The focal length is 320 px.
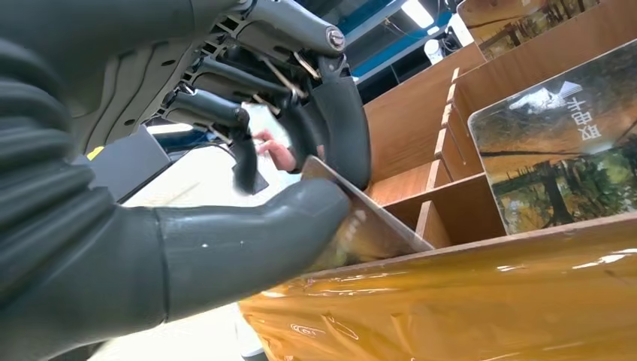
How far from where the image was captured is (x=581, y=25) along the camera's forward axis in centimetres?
12.7

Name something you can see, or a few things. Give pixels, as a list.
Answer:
- picture-printed room key (559, 150)
- thin card (368, 218)

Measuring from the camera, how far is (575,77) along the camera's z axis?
72 millimetres

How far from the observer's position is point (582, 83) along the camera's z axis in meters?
0.071

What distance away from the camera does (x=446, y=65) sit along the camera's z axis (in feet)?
0.584
